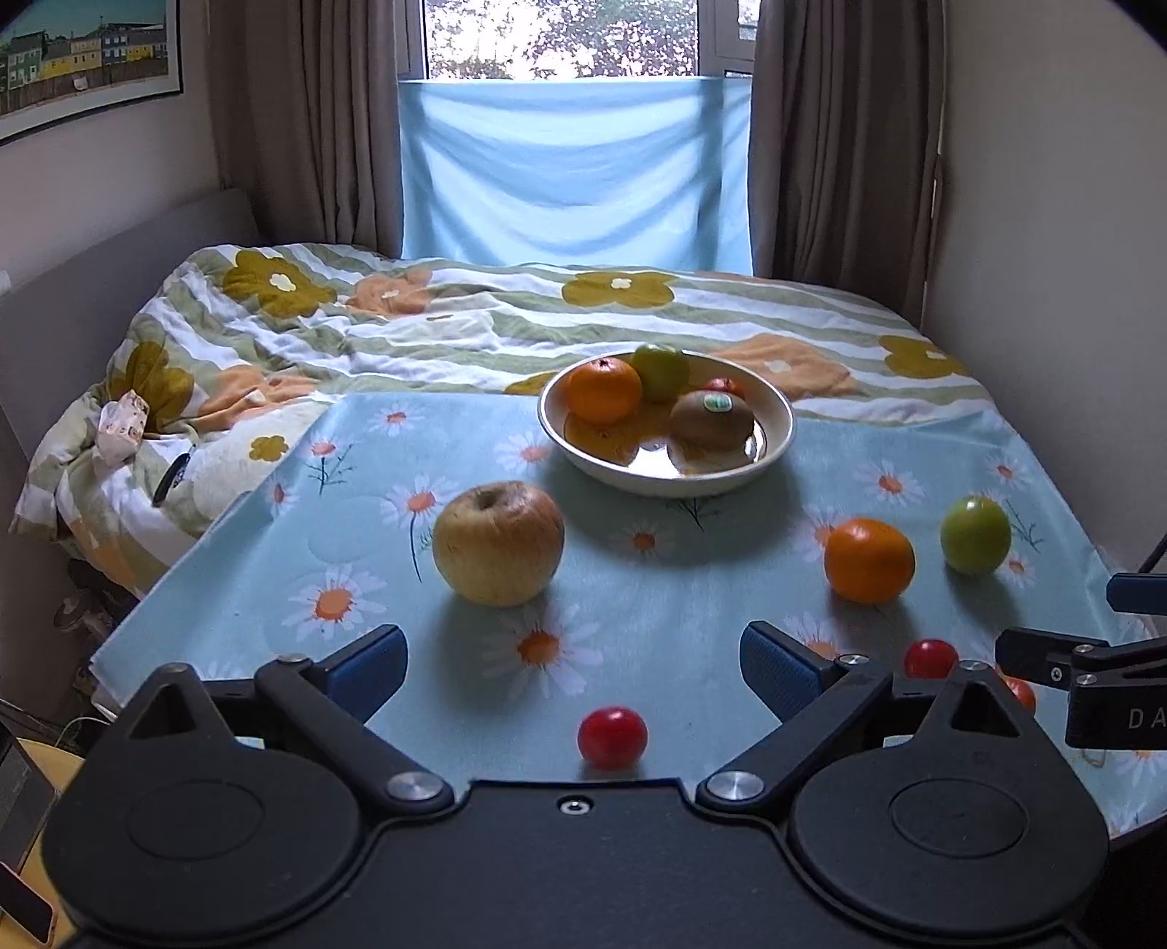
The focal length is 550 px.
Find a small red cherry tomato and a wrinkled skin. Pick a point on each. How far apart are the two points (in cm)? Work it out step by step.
Small red cherry tomato: pixel (613, 736), depth ≈ 21.9 cm
Wrinkled skin: pixel (498, 544), depth ≈ 27.1 cm
Offset across the image ≈ 9.6 cm
Depth offset = 27.1 − 21.9 = 5.2 cm
Distance = √(offset across the image² + depth offset²) = √(9.6² + 5.2²) = 10.9 cm
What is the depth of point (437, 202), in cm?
155.3
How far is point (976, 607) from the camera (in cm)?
28.4
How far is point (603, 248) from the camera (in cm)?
158.5
